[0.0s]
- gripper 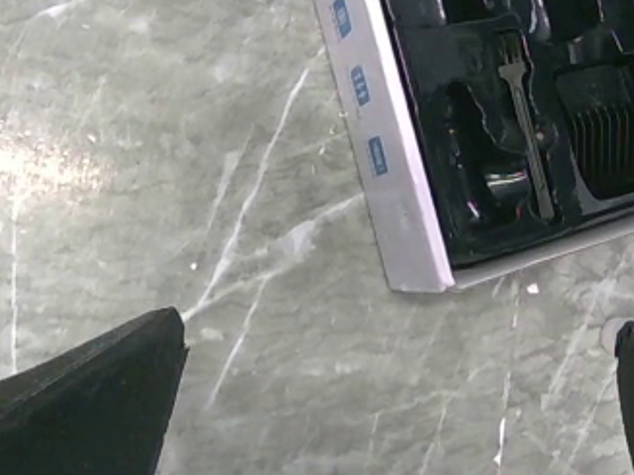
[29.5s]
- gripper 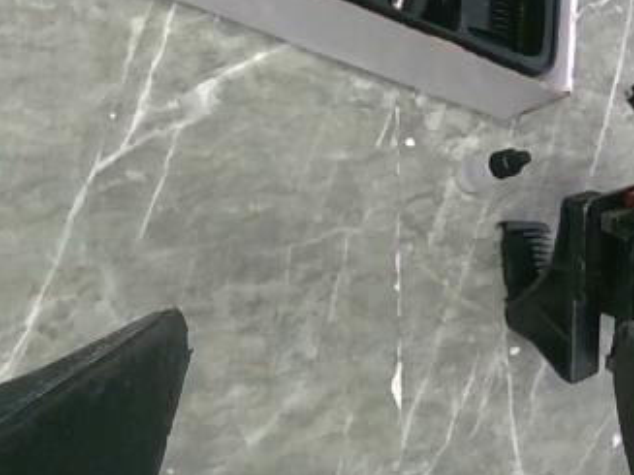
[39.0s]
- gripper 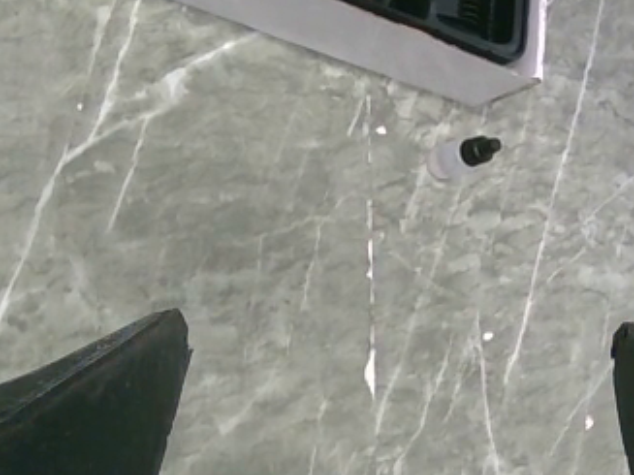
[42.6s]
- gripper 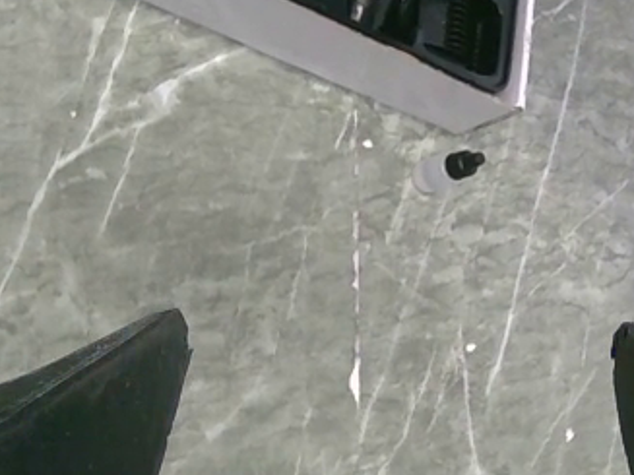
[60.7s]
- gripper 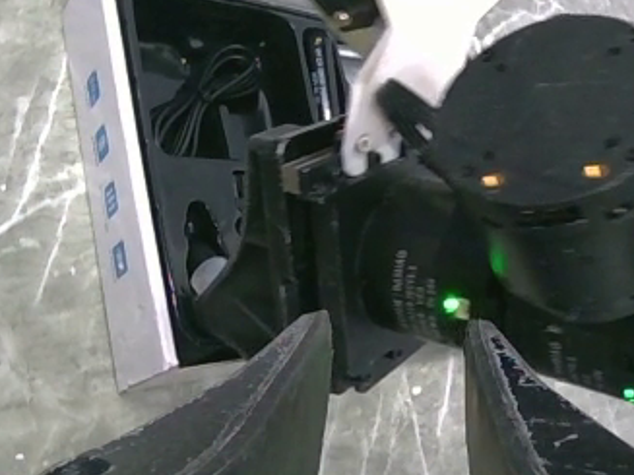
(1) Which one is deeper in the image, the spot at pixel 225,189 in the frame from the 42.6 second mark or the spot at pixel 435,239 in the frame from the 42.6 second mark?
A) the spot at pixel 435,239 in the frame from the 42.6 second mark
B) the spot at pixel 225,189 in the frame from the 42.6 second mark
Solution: A
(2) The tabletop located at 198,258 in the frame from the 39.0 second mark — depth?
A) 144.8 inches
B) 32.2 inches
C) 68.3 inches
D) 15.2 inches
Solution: D
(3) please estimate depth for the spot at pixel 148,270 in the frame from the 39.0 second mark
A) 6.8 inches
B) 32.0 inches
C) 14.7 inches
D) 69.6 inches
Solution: C
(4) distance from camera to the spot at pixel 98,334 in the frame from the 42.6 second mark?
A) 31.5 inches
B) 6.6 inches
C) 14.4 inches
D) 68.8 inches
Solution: C
